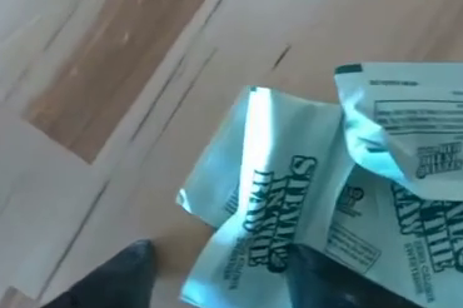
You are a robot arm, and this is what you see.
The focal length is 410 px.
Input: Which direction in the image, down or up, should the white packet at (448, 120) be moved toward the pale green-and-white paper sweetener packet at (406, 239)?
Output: Down.
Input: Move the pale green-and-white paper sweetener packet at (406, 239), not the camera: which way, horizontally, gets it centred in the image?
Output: Left.
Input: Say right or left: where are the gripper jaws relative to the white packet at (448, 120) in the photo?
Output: Left.
